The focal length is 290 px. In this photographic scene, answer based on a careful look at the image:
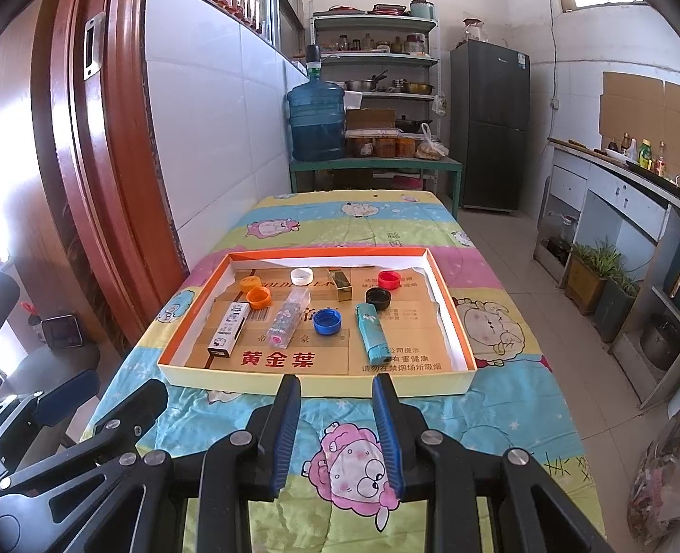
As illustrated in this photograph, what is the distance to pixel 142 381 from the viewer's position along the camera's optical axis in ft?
0.826

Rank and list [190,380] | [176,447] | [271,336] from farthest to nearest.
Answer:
[271,336]
[190,380]
[176,447]

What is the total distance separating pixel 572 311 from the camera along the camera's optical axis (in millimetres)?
1084

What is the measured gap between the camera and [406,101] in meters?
2.150

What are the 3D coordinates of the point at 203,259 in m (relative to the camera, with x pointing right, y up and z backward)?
(-0.250, 0.035, -0.494)

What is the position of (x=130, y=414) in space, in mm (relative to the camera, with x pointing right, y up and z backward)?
(-95, -58, -94)

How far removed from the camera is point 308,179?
6.156 ft

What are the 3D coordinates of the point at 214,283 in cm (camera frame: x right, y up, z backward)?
(-17.2, -0.6, -37.2)

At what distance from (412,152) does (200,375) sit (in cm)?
136.4

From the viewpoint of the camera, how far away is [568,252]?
48.11 inches

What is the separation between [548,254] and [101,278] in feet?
6.229

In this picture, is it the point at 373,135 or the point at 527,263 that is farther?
the point at 527,263

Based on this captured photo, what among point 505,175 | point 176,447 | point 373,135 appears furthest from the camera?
point 505,175

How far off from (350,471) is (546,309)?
1.353m

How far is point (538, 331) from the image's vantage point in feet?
3.293

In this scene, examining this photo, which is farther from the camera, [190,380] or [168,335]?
[168,335]

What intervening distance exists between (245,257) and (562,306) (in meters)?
1.429

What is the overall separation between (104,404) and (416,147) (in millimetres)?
1468

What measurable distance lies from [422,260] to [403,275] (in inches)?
1.56

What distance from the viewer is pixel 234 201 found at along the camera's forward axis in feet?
2.175

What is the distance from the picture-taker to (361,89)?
78.32 inches

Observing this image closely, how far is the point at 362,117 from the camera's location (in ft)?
4.193

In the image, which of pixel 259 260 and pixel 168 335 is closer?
pixel 168 335
